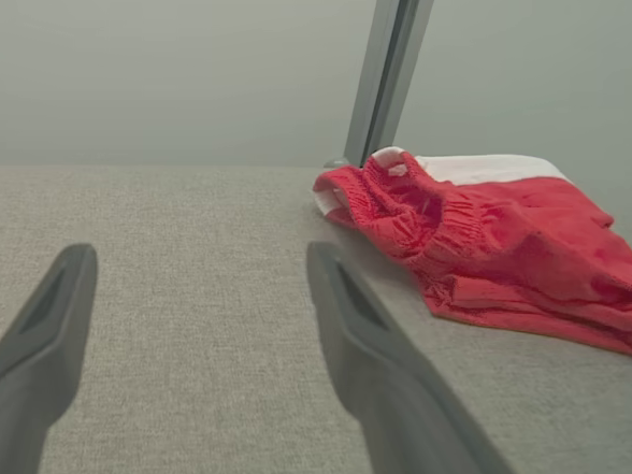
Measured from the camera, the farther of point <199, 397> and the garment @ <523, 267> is the garment @ <523, 267>.
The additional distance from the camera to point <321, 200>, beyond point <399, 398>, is twenty-seven centimetres.
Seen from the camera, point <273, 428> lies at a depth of twenty centimetres.
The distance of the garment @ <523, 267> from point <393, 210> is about seven centimetres.
